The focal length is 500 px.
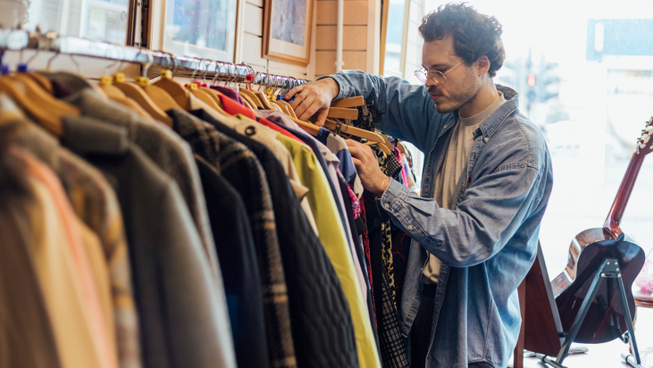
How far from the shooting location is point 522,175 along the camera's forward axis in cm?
127

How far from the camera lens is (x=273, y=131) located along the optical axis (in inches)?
32.0

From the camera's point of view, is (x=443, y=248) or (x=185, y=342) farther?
(x=443, y=248)

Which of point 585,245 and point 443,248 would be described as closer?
point 443,248

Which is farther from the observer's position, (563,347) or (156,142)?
(563,347)

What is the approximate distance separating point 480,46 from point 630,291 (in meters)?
1.48

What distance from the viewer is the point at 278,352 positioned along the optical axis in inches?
25.1

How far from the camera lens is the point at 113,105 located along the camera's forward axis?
56cm

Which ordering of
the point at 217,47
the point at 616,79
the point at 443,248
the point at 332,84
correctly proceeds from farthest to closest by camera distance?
the point at 616,79 → the point at 217,47 → the point at 332,84 → the point at 443,248

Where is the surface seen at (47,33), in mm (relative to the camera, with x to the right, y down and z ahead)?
(-379, -205, 681)

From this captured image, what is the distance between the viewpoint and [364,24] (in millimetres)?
2799

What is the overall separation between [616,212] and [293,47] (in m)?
1.68

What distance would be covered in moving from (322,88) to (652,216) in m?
3.12

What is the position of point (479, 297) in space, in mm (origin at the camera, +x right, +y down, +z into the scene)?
(436, 325, 1407)

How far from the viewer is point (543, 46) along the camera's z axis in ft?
11.6

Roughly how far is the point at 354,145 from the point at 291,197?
0.54 metres

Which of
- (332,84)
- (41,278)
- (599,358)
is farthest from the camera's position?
(599,358)

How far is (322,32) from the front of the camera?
109 inches

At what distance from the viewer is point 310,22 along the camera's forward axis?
103 inches

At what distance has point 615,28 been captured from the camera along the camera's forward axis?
3.45 meters

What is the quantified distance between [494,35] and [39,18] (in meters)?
1.22

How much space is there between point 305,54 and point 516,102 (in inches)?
55.1

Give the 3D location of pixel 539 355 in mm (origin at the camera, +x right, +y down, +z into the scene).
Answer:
(950, 764, 2196)
